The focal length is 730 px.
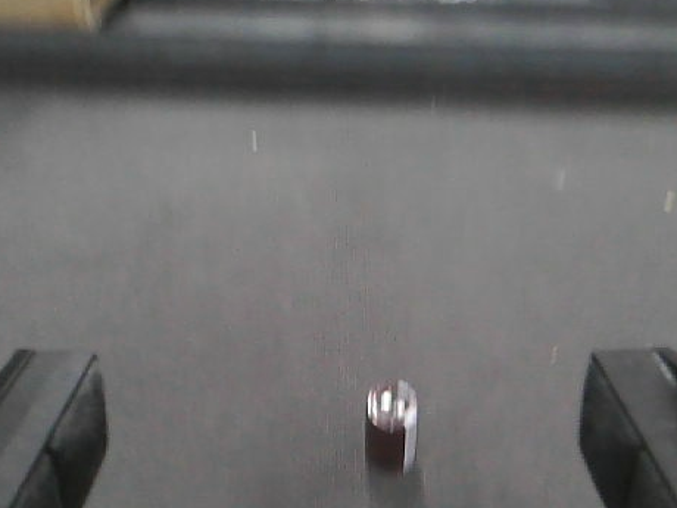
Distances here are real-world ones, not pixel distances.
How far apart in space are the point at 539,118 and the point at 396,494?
19.92 inches

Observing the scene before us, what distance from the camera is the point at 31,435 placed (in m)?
0.093

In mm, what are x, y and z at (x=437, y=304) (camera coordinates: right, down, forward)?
(73, 37, 542)

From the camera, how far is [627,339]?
518 mm

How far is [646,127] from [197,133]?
476 mm

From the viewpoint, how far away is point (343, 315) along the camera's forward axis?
53.0cm

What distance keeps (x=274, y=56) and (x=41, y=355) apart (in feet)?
2.362

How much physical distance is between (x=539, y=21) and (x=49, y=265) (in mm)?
766

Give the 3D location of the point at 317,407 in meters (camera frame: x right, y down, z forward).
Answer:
(-0.013, 0.095, 0.464)

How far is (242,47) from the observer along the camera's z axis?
0.786 meters

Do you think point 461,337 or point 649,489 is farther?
point 461,337

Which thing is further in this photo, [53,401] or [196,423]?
[196,423]

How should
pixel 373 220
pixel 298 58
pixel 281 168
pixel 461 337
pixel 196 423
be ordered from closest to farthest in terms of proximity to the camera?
1. pixel 196 423
2. pixel 461 337
3. pixel 373 220
4. pixel 281 168
5. pixel 298 58

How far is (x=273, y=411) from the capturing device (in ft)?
1.511

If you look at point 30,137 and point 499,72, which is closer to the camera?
point 30,137

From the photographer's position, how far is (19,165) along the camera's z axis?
2.247 ft

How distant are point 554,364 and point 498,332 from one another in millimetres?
44

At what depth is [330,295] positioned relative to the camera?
0.549 m

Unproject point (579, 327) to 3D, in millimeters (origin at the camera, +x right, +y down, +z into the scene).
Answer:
(171, 52, 526)

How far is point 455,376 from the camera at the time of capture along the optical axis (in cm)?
48.6

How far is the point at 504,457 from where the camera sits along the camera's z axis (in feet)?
1.431

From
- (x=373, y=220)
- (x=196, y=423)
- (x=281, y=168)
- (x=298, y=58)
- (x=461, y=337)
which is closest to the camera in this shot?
(x=196, y=423)

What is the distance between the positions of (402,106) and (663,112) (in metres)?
0.289
